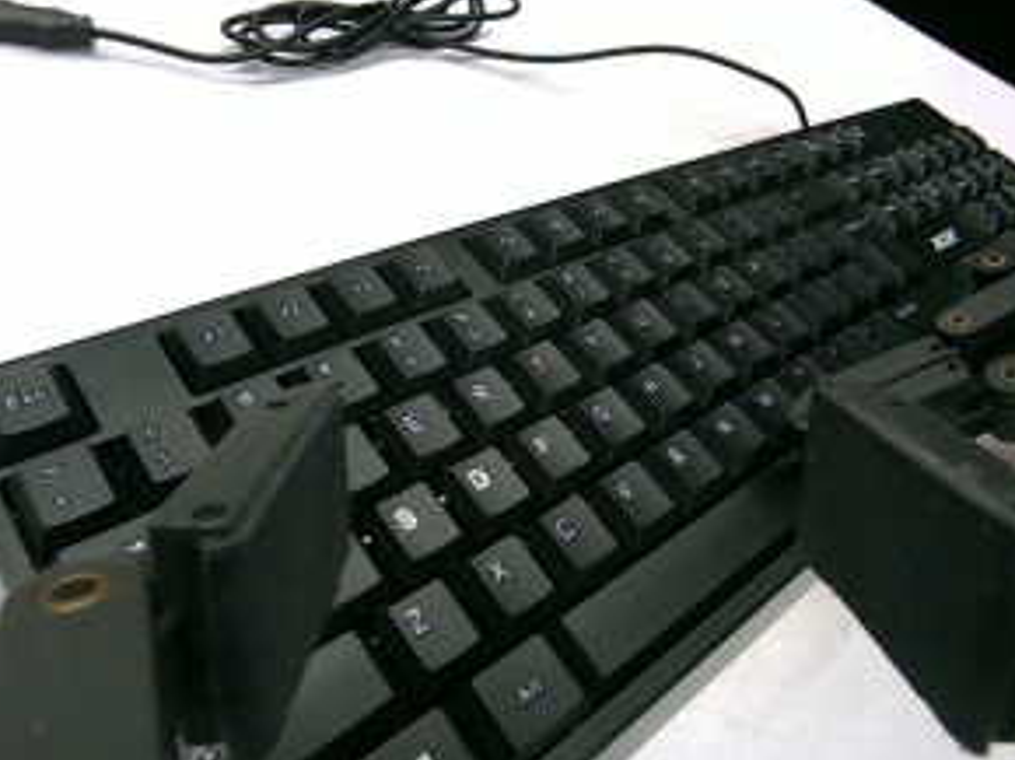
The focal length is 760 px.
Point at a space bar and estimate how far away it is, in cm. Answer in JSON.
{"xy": [610, 635], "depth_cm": 15.0}
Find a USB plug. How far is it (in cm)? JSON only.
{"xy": [1, 19], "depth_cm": 24.8}
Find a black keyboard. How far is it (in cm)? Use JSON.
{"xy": [572, 351], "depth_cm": 19.9}
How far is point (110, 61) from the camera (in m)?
0.261
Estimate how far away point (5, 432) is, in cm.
14.0
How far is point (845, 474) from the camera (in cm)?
9.0
